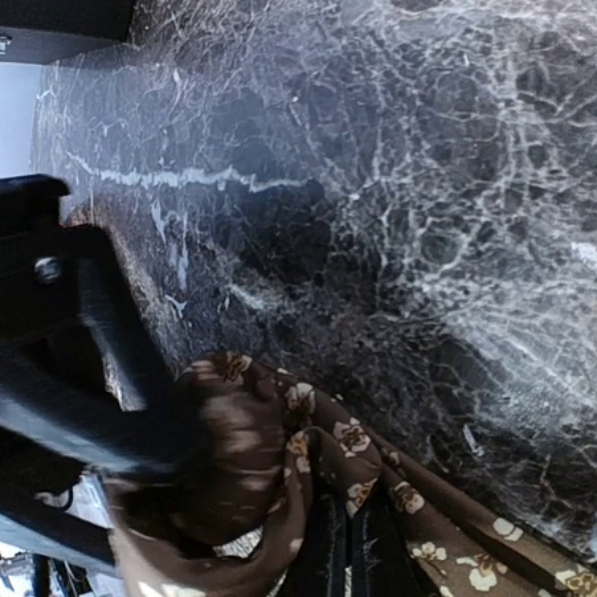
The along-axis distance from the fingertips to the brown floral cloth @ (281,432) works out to 0.01 meters.
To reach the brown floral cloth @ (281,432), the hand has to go left.
